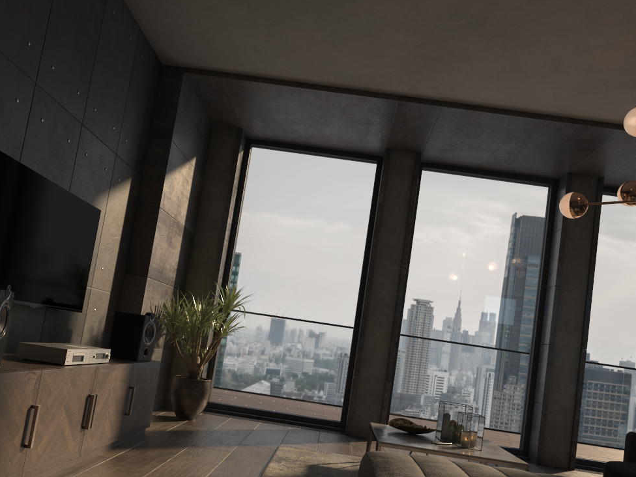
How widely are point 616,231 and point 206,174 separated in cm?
446

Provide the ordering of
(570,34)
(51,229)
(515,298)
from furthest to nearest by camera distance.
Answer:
(515,298), (570,34), (51,229)

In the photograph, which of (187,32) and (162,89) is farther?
(162,89)

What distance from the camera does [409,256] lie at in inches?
245

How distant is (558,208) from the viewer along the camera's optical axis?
615 cm

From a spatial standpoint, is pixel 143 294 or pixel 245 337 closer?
pixel 143 294

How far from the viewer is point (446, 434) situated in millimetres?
3873

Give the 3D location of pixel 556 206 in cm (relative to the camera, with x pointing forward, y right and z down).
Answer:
(622, 256, -34)

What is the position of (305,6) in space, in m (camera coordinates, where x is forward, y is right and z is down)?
(3.98, -0.08, -1.54)

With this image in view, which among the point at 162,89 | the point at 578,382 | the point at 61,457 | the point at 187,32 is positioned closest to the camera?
the point at 61,457

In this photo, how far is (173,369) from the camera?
583 cm

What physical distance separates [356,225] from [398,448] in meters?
3.23

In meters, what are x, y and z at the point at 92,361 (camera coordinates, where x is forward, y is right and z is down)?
(3.24, -1.28, 0.70)

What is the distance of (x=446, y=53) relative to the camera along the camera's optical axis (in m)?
4.29

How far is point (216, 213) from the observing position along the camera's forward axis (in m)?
6.13

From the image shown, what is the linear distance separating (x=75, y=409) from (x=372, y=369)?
3.38 metres

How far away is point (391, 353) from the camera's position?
577 centimetres

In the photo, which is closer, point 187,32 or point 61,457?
point 61,457

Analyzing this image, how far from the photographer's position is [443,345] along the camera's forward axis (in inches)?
239

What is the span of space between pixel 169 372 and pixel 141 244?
161 centimetres

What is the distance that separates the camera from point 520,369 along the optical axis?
5.99m

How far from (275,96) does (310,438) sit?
123 inches

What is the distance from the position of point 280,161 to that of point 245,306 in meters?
1.66
